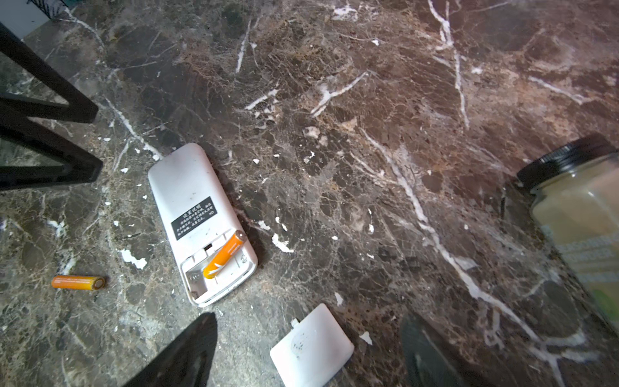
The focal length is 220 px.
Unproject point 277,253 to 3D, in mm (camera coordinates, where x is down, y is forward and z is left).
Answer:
(39, 174, 24)

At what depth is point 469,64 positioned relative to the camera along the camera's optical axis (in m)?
0.20

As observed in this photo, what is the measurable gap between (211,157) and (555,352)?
0.29 meters

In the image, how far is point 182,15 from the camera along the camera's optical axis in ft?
1.01

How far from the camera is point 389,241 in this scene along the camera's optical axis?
16.4cm

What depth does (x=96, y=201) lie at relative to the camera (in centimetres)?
22.1

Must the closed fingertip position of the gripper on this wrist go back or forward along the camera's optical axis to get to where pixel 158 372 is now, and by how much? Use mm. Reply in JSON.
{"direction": "back", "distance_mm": 33}

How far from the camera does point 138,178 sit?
0.22 metres

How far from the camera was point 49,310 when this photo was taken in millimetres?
189

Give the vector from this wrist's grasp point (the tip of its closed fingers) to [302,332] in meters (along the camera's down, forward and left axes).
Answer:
(0.034, 0.054, 0.002)

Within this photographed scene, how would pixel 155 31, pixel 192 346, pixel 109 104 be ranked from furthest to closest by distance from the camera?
pixel 155 31
pixel 109 104
pixel 192 346

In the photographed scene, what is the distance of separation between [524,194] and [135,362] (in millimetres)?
313

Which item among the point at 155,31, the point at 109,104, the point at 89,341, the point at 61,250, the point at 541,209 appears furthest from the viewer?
the point at 155,31

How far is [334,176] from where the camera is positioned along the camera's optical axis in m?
0.19

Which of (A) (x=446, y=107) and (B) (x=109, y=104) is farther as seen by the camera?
(B) (x=109, y=104)

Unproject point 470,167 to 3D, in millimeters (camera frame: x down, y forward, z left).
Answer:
(-24, 173, -130)

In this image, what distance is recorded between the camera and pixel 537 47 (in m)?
0.20

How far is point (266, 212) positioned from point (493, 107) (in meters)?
0.21

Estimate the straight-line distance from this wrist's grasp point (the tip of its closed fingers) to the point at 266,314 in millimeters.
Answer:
78

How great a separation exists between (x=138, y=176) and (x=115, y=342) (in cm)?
14.1

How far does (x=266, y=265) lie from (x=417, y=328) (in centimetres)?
11.8

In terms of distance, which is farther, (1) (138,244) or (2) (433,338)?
(1) (138,244)

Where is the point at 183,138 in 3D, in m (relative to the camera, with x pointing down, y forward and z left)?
(-0.062, 0.231, 0.131)

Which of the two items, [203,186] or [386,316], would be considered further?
[203,186]

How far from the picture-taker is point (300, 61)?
0.24 meters

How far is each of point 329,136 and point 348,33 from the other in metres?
0.13

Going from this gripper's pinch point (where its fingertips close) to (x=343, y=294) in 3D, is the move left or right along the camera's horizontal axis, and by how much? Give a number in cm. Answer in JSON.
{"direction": "right", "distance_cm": 2.7}
